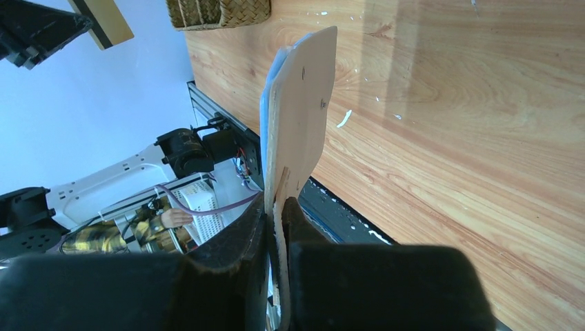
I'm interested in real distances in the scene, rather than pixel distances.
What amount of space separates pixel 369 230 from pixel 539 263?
16.9cm

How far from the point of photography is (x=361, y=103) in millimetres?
285

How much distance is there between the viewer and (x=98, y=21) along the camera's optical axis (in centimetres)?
39.3

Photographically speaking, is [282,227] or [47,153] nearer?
[282,227]

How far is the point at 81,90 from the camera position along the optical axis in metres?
0.685

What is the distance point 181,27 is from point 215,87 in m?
0.168

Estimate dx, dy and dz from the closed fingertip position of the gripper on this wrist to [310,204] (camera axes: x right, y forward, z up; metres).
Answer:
(0.038, 0.306, -0.044)

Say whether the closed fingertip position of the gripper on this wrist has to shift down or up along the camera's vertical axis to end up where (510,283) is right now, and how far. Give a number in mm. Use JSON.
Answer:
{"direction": "down", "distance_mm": 72}

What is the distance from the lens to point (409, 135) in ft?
0.825

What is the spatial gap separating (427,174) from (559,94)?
10.7 cm

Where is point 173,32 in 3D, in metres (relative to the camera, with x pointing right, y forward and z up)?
(-0.291, 0.738, 0.331)

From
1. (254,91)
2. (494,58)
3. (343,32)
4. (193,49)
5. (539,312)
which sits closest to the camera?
(494,58)

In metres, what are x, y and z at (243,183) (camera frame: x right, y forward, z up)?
(-0.107, 0.687, -0.046)

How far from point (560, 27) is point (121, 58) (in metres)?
0.792

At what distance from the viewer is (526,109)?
6.82 inches

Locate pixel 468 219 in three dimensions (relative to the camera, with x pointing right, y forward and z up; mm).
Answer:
(142, 232, -44)

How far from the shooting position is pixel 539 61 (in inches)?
6.31

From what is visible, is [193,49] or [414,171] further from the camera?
[193,49]

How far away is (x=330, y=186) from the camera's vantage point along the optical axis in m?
0.388

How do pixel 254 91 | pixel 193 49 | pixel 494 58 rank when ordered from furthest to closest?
pixel 193 49, pixel 254 91, pixel 494 58

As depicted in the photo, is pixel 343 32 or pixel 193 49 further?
pixel 193 49

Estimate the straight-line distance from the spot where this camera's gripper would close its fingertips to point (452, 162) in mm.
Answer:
154

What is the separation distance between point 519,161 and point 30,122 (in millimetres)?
875

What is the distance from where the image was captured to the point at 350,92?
0.964 ft

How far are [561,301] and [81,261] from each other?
273mm

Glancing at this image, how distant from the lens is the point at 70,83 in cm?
66.7

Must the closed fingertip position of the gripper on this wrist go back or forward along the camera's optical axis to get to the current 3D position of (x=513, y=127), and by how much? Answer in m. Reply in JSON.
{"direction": "forward", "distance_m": 0.033}
